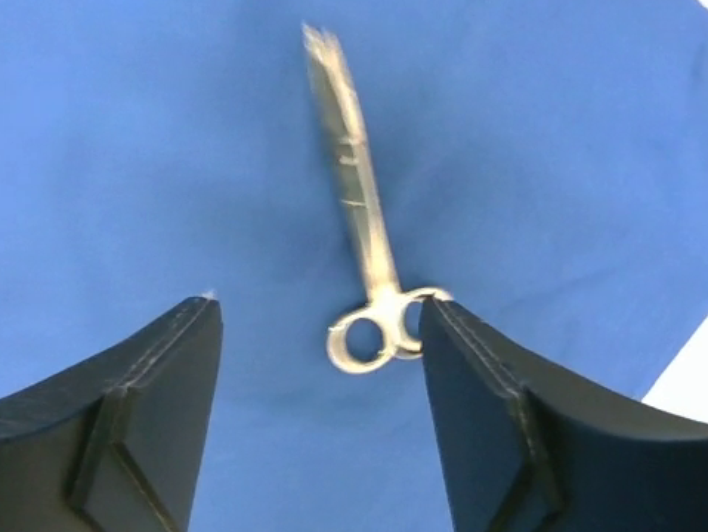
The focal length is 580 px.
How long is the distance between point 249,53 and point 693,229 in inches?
8.75

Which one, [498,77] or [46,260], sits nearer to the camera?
[46,260]

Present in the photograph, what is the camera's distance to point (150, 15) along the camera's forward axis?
0.186 m

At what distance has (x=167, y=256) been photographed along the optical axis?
215 millimetres

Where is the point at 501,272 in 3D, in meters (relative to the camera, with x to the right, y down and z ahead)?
(0.064, 0.003, 0.260)

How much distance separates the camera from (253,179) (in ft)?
0.705

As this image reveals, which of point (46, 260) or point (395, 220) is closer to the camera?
point (46, 260)

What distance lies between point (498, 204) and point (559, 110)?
1.81 inches

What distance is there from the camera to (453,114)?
0.229 metres

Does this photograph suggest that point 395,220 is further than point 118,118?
Yes

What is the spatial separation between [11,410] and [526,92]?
0.216 metres

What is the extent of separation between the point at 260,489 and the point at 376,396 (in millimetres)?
66

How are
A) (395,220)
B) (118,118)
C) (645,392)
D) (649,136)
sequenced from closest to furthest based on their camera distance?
(118,118)
(395,220)
(649,136)
(645,392)

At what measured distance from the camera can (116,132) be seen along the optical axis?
195mm

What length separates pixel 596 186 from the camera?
0.259 m

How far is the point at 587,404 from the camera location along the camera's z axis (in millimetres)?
80

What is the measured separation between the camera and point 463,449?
0.110 metres

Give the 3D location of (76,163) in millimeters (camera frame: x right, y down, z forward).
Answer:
(-97, -36, 195)

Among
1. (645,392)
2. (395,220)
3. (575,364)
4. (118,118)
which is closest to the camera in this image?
(118,118)

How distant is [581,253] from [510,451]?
0.205 meters

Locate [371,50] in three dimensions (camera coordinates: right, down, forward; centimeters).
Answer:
(0.7, -8.0, 21.1)

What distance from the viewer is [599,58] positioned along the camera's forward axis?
0.239m

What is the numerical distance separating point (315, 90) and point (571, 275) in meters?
0.145
